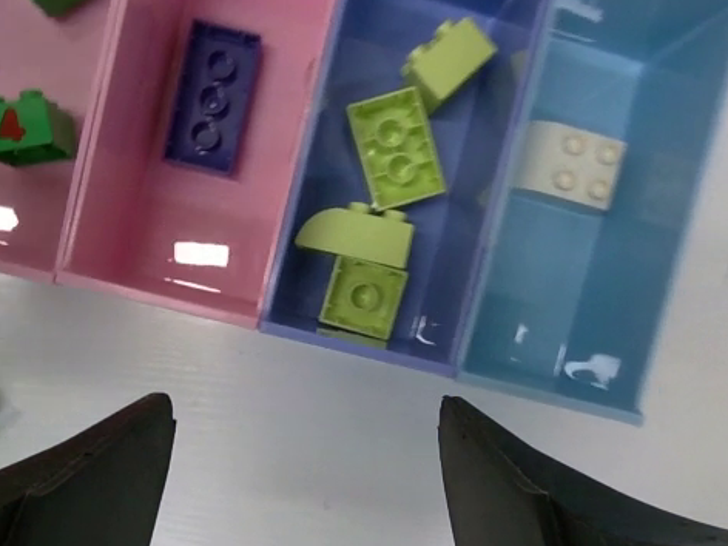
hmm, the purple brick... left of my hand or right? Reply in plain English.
To line up with the purple brick, the gripper must shift left.

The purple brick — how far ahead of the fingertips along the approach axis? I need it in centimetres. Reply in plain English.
The approach depth from the fingertips to the purple brick is about 18.4 centimeters.

